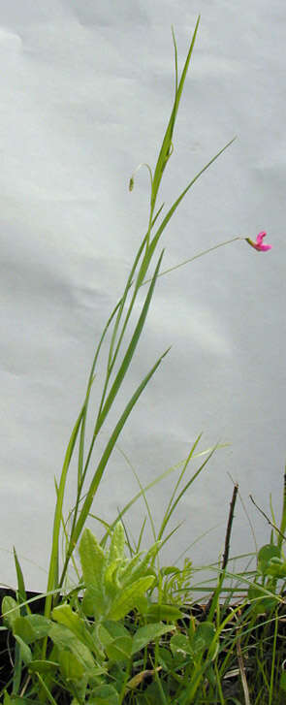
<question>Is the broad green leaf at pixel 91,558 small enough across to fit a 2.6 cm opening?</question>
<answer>yes</answer>
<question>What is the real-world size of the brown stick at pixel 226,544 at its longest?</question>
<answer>8.7 cm</answer>
